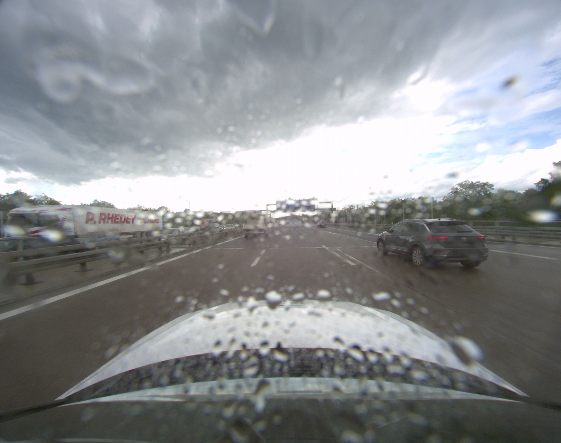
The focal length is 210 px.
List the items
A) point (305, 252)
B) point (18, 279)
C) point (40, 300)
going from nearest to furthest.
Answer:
point (40, 300) → point (18, 279) → point (305, 252)

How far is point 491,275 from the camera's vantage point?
5373 millimetres

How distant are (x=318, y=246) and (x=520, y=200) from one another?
102m

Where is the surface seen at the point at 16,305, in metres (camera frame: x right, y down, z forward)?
(-5.03, 1.58, 3.95)

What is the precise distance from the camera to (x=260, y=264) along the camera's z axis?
724cm

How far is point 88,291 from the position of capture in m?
4.82

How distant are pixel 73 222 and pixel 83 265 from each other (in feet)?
59.4

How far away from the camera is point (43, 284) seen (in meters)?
5.01

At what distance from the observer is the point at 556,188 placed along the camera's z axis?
36.9 meters

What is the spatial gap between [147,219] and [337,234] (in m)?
25.9

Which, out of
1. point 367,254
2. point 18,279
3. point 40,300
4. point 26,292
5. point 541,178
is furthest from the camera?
point 541,178

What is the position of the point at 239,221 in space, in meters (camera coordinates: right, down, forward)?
(-3.90, 0.09, 18.03)

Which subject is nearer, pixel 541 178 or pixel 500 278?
pixel 500 278

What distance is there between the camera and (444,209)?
61065mm

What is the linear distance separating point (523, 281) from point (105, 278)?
34.7ft

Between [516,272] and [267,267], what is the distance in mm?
6915

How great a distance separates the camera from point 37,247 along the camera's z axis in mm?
5372

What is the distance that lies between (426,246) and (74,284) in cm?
954

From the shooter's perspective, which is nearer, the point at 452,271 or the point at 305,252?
the point at 452,271

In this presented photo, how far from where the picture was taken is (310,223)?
73893mm

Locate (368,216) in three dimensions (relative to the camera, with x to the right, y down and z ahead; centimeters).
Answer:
(1742, -78, 4368)

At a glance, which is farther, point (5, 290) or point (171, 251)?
point (171, 251)

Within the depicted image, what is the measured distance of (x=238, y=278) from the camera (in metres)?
5.62
